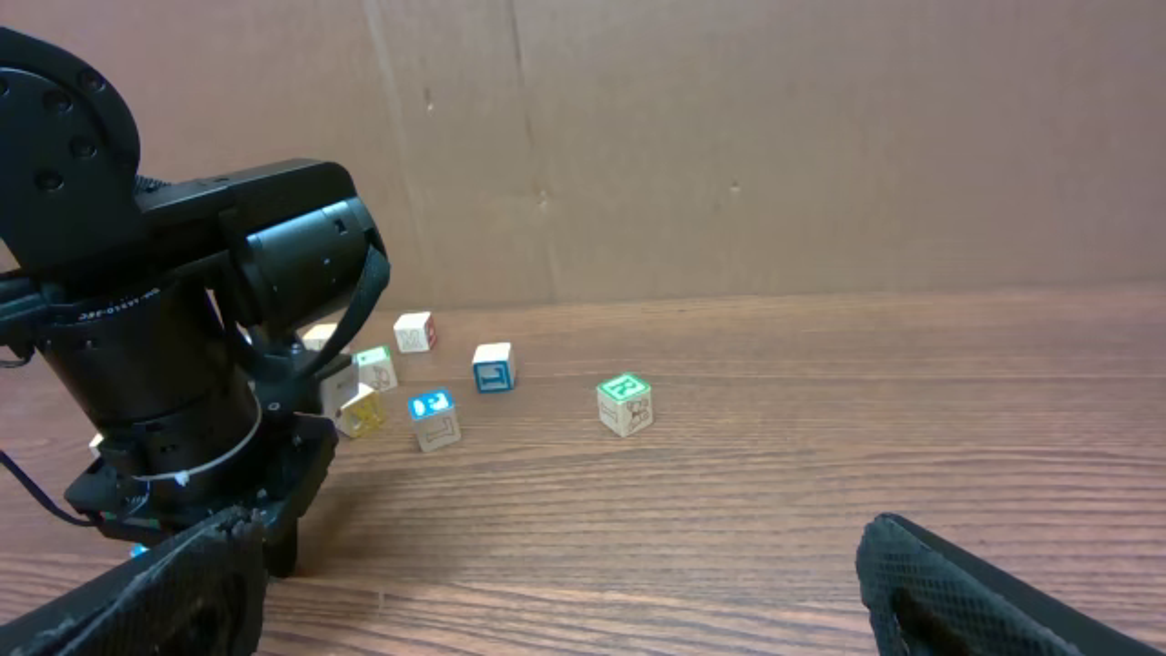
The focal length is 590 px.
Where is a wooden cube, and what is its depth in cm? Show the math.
Location: (361, 427)
Edges: (348, 434), (378, 395)
Apparent size = sqrt((378 - 348)^2 + (434 - 395)^2) = 49 px
True size ≈ 3.7 cm
Depth = focal length * true size / apparent size = 590 * 3.7 / 49 = 44.6 cm
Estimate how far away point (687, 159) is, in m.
0.563
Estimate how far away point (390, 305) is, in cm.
70.4
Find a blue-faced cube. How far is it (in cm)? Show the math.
Location: (430, 407)
Edges: (427, 392), (441, 446)
Apparent size = sqrt((441 - 427)^2 + (446 - 392)^2) = 56 px
True size ≈ 4.2 cm
Depth = focal length * true size / apparent size = 590 * 4.2 / 56 = 44.2 cm
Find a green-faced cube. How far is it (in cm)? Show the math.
Location: (625, 392)
Edges: (621, 374), (628, 434)
Apparent size = sqrt((628 - 621)^2 + (434 - 374)^2) = 60 px
True size ≈ 4.3 cm
Depth = focal length * true size / apparent size = 590 * 4.3 / 60 = 42.3 cm
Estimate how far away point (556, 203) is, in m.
0.606
